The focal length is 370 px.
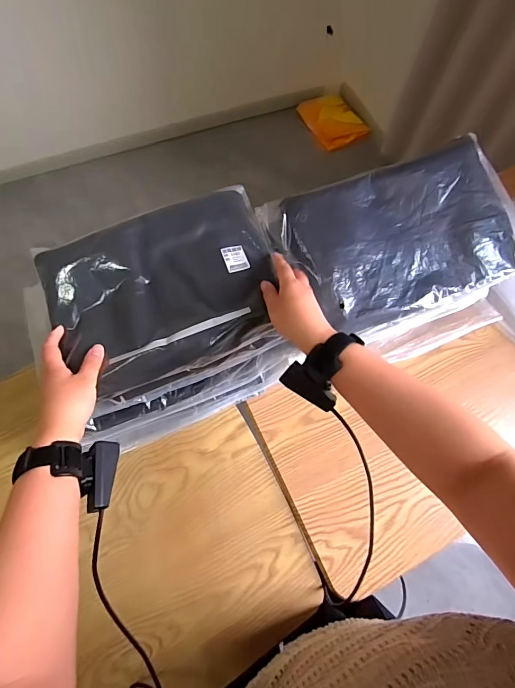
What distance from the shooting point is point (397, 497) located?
63.1cm

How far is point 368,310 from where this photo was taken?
1.714ft

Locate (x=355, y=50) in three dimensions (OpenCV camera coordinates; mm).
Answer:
(482, -1445, 1751)

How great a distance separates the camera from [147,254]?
517 millimetres

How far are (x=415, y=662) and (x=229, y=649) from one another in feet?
1.402

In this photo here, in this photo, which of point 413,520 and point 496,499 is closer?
point 496,499

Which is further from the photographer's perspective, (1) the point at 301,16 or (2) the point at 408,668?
(1) the point at 301,16

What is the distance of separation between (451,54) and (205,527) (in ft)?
5.311

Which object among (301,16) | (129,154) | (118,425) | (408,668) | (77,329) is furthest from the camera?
(129,154)

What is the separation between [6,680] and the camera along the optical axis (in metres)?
0.249

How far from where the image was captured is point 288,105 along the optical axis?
202.2 centimetres

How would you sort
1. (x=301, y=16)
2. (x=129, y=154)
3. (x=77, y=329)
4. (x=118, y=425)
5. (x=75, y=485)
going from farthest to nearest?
(x=129, y=154), (x=301, y=16), (x=118, y=425), (x=77, y=329), (x=75, y=485)

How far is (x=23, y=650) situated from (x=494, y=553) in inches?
13.83

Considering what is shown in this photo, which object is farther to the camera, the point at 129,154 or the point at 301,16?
the point at 129,154

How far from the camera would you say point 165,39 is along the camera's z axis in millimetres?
1843

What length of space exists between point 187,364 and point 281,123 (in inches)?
80.35

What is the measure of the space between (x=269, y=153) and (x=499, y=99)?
1.263 m

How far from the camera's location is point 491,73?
1115 mm

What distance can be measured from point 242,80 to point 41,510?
2298 mm

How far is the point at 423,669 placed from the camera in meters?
0.250

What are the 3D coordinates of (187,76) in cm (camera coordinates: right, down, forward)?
(-37.8, -145.4, 196.3)

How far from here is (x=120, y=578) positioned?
592 millimetres

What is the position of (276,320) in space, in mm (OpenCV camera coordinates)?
(23, -30, 451)
